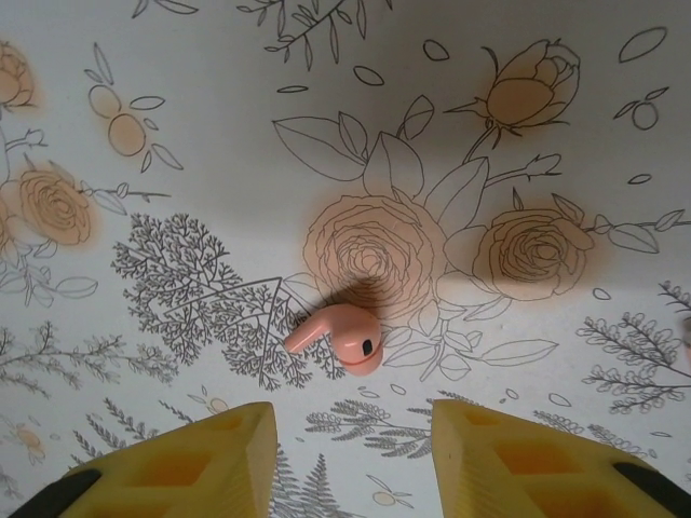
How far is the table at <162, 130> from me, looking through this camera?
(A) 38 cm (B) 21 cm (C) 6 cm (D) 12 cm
(D)
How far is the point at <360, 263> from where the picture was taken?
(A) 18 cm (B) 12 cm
(B)
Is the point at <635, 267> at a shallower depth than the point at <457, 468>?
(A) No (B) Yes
(A)
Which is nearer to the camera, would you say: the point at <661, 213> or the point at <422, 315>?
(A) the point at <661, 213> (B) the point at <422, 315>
(A)
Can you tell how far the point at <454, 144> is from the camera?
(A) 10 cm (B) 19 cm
(A)
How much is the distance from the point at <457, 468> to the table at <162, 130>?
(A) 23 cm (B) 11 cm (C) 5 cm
(B)
